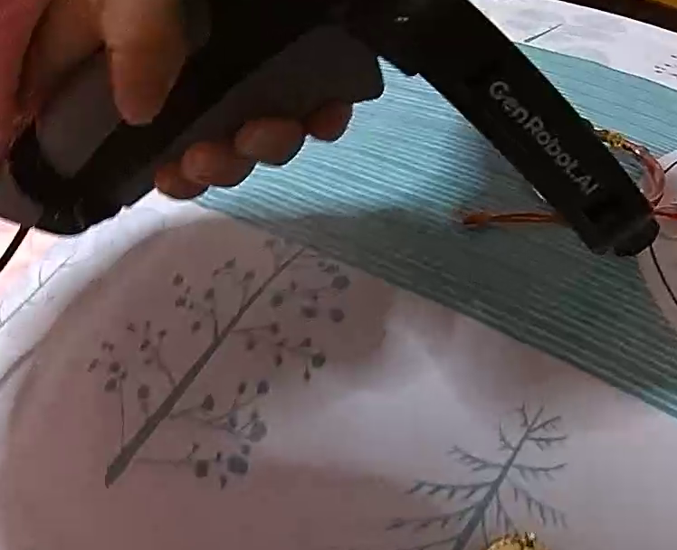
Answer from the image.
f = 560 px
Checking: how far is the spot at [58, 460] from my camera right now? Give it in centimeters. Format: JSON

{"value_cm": 16.2}

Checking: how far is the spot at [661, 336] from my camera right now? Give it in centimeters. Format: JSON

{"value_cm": 15.2}

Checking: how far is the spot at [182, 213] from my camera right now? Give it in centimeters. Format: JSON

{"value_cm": 24.3}

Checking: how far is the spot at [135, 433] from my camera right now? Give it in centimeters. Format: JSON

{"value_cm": 16.3}

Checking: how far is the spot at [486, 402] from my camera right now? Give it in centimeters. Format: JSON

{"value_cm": 14.6}

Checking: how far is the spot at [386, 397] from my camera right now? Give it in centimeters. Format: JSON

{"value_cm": 15.3}

